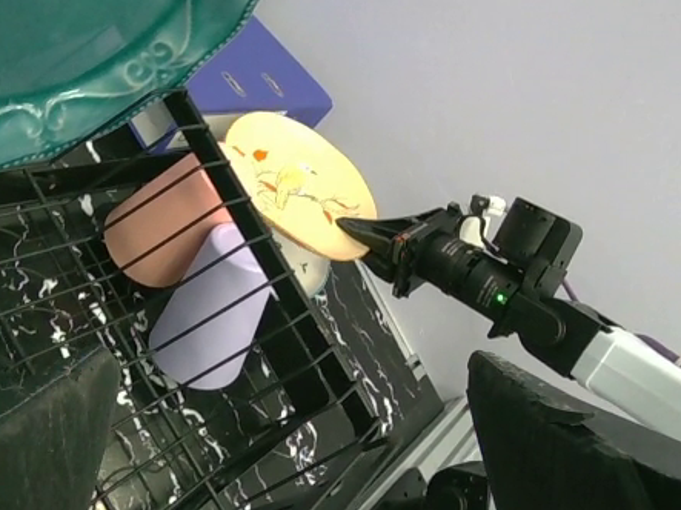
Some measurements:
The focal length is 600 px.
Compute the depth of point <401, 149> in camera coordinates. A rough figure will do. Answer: 36 in
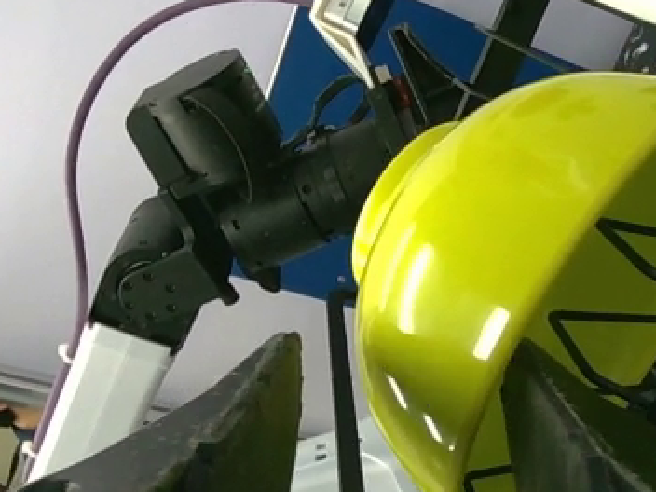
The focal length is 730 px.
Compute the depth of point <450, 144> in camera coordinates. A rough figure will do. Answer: 6 in
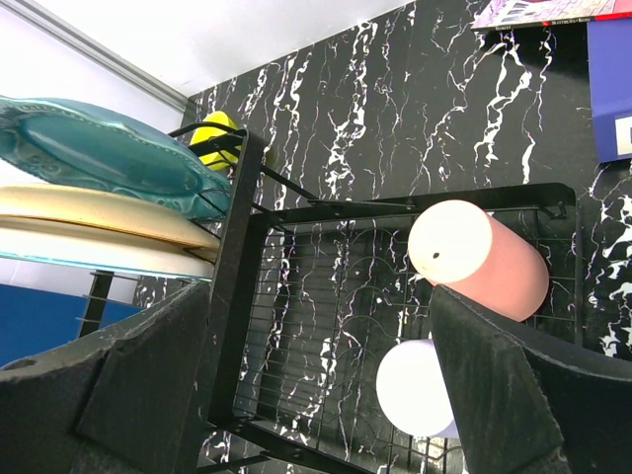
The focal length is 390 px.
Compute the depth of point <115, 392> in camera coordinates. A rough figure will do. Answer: 3 in
